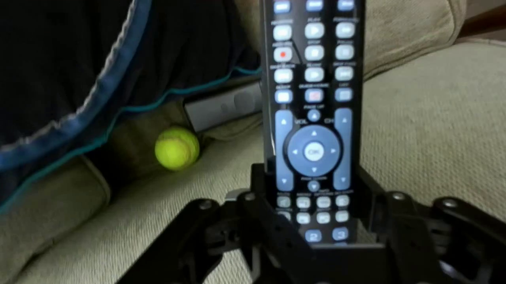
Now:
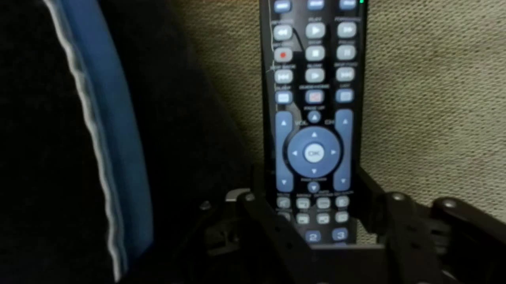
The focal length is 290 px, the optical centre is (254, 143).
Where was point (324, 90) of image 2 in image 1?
moved
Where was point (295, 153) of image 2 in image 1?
moved
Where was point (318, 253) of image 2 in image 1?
on the gripper
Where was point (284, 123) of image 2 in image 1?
moved
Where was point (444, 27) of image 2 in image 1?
out of view
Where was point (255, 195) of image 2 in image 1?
on the gripper
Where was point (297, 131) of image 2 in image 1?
moved
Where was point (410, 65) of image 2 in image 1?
out of view
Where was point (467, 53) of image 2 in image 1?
out of view
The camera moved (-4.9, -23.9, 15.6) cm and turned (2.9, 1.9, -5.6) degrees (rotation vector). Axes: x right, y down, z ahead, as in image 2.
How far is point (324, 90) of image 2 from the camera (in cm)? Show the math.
Match in image 1: it moved, so can't triangulate
Depth ≈ 13.3 cm
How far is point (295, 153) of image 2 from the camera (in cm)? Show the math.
Match in image 1: it moved, so can't triangulate
Depth ≈ 13.9 cm
